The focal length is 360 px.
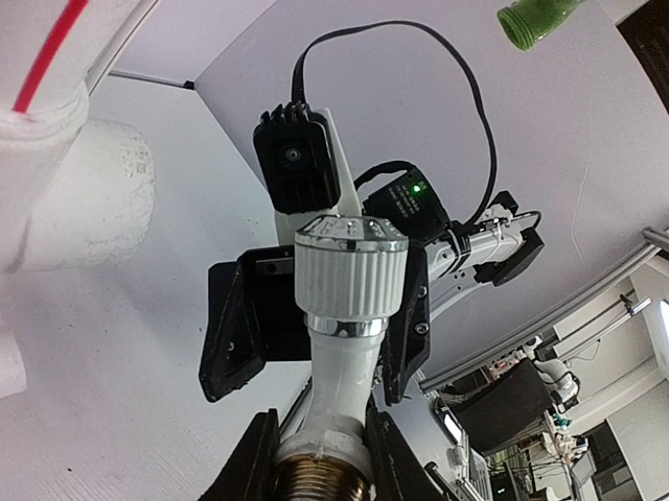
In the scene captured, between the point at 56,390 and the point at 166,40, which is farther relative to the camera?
the point at 166,40

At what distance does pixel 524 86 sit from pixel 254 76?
67.4 cm

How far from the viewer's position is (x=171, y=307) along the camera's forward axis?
438 mm

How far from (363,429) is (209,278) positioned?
0.437 ft

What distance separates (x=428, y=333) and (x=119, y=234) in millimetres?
159

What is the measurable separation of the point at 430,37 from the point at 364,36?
0.158 m

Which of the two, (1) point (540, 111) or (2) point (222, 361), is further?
(1) point (540, 111)

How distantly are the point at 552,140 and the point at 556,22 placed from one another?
723mm

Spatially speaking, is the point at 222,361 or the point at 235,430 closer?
the point at 222,361

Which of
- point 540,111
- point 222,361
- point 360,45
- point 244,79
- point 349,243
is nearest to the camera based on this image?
point 349,243

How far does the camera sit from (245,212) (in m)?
0.730

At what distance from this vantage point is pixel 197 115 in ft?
2.617

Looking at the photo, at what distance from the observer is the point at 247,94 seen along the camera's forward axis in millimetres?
882

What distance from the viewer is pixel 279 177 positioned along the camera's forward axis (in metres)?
0.180

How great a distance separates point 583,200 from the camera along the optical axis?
0.676 meters

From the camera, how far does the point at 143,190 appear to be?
0.243ft

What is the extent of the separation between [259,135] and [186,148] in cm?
58.9

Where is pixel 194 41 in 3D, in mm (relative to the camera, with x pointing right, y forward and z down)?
(-325, 747, -505)

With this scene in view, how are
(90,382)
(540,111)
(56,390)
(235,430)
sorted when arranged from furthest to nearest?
(540,111)
(235,430)
(90,382)
(56,390)

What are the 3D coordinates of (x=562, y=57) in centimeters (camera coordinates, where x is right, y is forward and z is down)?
(54.3, 61.3, -42.6)

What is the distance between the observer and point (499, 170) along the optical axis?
2.398 feet

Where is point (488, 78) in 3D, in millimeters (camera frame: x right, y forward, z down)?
(368, 689, -374)

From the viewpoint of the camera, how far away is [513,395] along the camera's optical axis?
1331mm
